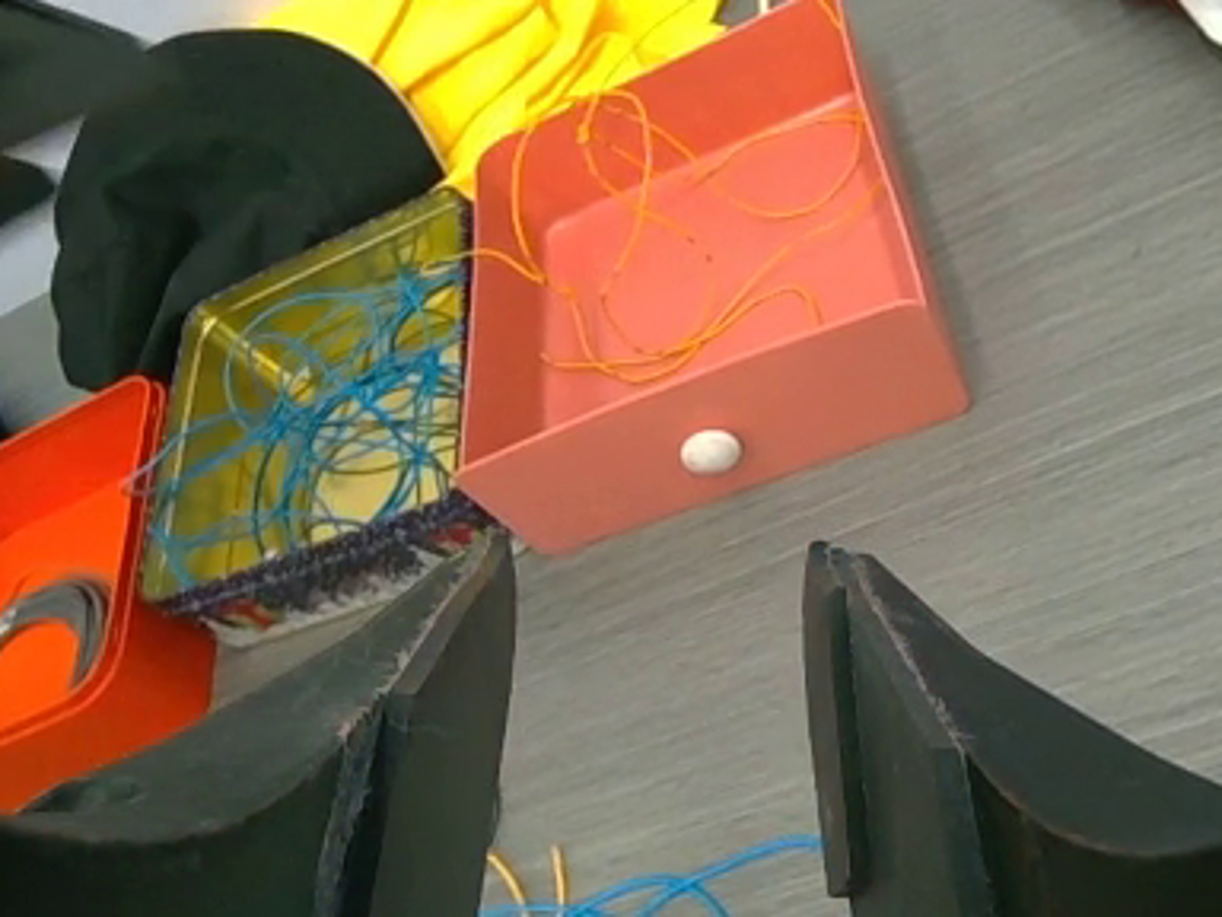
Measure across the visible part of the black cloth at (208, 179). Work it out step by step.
True size ≈ 21.6 cm
Edge pixels: (51, 295), (364, 65)
Size in the image = √((364 - 51)² + (295 - 65)²) = 388 px
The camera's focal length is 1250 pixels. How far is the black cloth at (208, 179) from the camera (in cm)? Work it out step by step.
Depth = focal length · true size / size in the image = 1250 · 21.6 / 388 = 69.6 cm
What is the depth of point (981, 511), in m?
0.431
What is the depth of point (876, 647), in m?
0.112
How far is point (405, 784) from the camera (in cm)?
9.5
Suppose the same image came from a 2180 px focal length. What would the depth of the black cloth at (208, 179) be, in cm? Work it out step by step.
Depth = focal length · true size / size in the image = 2180 · 21.6 / 388 = 121.4 cm
